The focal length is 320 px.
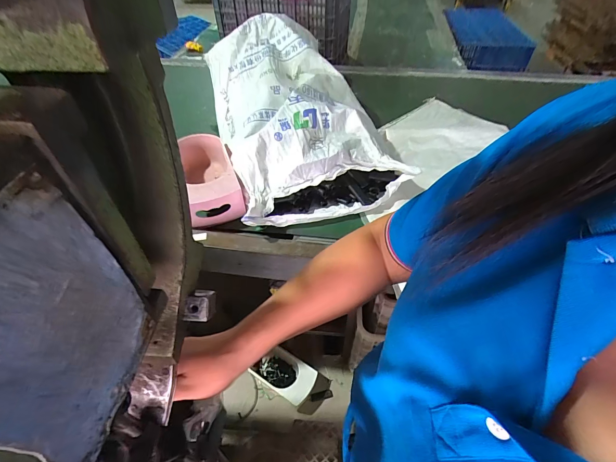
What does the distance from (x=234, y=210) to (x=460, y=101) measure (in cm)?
122.1

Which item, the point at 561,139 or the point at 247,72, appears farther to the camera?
the point at 247,72

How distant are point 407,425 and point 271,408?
48.11 inches

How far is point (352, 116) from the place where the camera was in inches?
34.42

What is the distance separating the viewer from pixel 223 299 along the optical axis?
1490 millimetres

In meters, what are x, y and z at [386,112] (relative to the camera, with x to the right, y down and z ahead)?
(0.374, -0.567, 1.529)

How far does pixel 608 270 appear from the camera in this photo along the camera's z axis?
14.5 cm

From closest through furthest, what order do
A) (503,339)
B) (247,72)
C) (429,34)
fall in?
(503,339) < (247,72) < (429,34)

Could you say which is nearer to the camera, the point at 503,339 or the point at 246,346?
the point at 503,339

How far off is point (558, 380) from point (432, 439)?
92 millimetres

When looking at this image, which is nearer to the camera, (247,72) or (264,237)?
(264,237)

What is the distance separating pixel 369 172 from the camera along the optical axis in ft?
2.75

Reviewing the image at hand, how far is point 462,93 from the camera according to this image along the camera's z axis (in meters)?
1.46

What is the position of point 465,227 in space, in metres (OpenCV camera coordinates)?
(0.114, -0.003, 0.232)

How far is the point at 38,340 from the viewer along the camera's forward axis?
124 mm

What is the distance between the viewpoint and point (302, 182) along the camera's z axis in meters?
0.80

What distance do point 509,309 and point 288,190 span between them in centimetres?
64.6

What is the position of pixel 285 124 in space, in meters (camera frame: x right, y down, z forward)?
(-0.059, -0.280, 0.834)

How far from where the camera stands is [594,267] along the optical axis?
0.15 metres

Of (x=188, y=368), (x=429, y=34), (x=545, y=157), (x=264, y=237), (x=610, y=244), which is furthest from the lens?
(x=429, y=34)

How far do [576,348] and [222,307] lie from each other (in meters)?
1.49

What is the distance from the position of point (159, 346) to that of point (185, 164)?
2.816 feet

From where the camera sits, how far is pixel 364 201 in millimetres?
868
